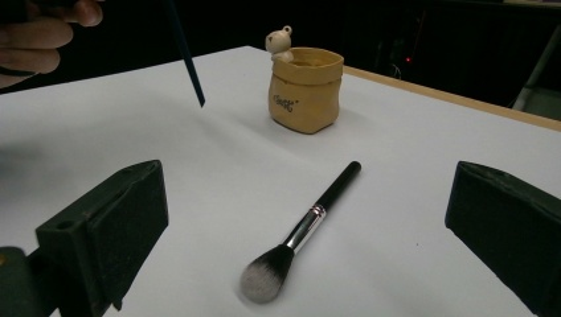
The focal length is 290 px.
Operator: Does the tan cup measure less than 11 cm from side to side? Answer yes or no.
Robot: Yes
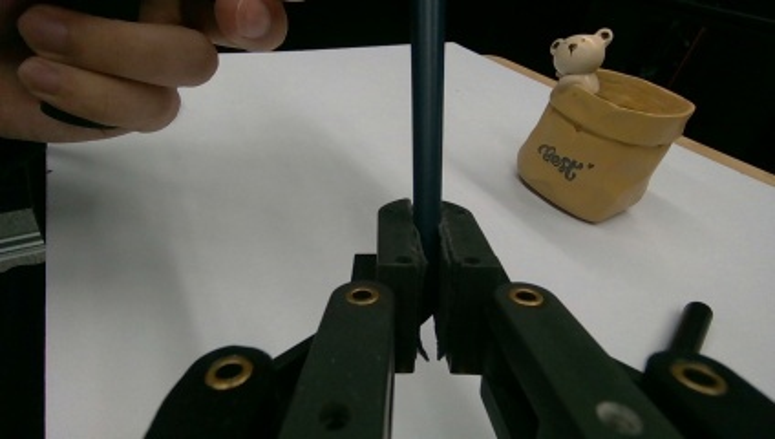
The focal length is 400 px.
Operator: Does the tan sack-shaped pot measure less than 20 cm from side to side? Answer yes or no.
Robot: Yes
